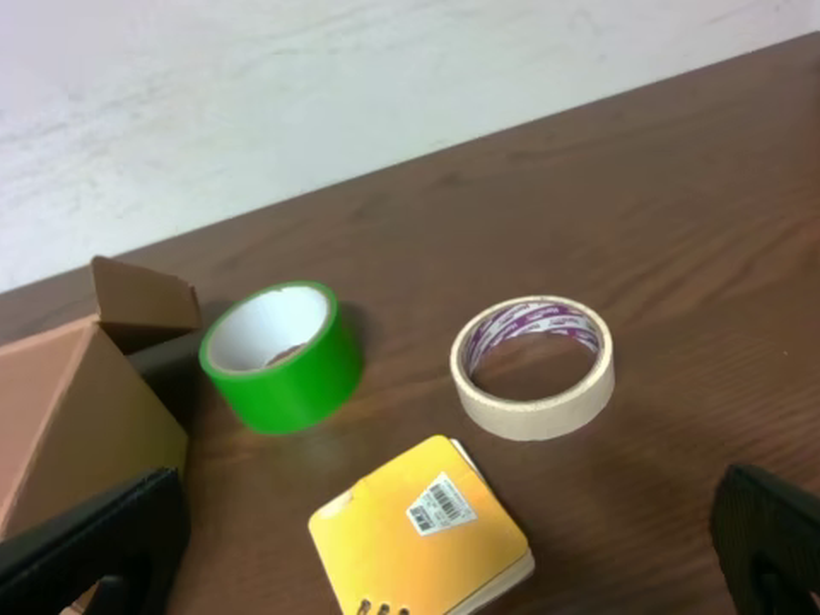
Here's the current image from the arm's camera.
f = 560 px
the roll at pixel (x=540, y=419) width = 8.4 cm
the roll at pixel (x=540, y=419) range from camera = 27.7 cm
